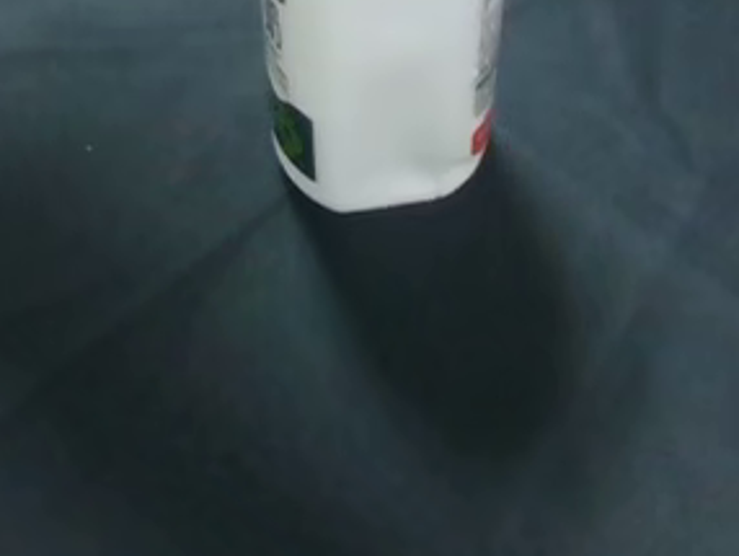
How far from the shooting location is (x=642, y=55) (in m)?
0.446

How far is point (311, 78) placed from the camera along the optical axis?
366 millimetres

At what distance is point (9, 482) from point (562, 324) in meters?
0.144

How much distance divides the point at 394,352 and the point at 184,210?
70 millimetres

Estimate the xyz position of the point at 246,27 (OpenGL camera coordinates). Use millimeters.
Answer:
(-36, 73, -448)

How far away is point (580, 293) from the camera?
0.406 metres

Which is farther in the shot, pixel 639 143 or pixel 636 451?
pixel 639 143

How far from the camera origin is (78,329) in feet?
1.304

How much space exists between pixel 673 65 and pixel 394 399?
13.2 centimetres

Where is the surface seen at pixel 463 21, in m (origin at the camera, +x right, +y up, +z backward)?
(0.022, 0.058, -0.356)

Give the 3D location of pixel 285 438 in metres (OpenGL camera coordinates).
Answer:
(-0.021, -0.039, -0.383)

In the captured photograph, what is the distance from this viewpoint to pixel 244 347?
1.299 ft

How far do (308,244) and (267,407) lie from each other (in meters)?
0.048

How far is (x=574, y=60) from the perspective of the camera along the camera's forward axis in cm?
44.5

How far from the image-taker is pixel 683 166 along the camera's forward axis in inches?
16.81

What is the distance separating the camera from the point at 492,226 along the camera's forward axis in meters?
0.415

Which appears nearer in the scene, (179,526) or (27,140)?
(179,526)

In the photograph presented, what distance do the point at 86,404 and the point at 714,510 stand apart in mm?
155

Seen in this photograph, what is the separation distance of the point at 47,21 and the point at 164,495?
153 millimetres

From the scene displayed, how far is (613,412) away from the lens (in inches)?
15.31
